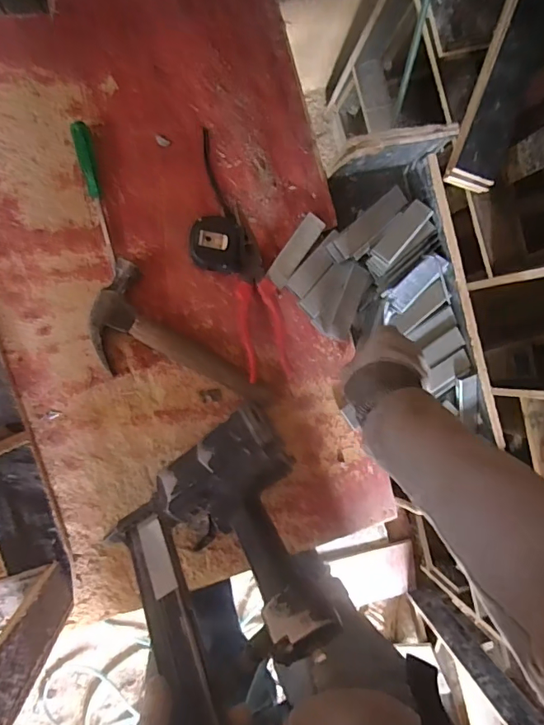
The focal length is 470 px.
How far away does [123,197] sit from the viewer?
574 millimetres

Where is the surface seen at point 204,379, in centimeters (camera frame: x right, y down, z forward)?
(-8.6, 2.1, 59.7)

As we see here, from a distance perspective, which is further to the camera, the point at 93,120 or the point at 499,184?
the point at 499,184

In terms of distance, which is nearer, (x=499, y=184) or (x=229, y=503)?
(x=229, y=503)

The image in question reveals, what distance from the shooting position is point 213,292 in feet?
1.95

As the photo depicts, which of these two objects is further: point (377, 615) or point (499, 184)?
point (377, 615)

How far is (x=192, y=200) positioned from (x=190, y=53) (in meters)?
0.17

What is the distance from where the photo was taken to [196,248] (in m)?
0.56

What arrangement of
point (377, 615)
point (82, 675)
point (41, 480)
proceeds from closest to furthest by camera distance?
point (41, 480), point (82, 675), point (377, 615)

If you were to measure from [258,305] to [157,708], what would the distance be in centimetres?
41.8

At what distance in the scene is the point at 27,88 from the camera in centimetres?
55.2

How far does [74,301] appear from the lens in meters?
0.57

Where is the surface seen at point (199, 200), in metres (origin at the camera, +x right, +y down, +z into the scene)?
(-0.091, -0.203, 0.592)

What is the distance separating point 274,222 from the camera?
0.60m

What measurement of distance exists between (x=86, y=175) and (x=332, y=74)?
82.8cm

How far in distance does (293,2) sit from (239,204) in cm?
50.3

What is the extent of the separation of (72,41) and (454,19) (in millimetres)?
547

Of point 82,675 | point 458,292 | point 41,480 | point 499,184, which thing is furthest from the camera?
point 82,675

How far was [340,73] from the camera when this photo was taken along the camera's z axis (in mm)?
1069

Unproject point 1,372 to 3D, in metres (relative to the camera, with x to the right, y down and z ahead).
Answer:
(-0.318, 0.012, 0.555)

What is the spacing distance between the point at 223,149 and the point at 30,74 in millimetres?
237

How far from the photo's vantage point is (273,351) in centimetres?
61.1

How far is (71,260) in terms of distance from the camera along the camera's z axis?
571mm
